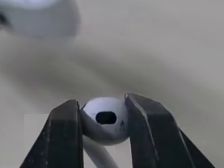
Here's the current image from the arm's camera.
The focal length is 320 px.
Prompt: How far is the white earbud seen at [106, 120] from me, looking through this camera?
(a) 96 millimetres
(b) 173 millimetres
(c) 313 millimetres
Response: a

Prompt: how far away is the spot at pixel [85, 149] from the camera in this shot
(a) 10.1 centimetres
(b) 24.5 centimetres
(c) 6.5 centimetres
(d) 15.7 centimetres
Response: a

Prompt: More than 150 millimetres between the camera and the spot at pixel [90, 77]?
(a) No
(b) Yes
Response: b

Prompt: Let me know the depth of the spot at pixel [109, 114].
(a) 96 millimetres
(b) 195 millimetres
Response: a

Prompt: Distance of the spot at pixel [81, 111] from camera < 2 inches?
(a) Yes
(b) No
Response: b

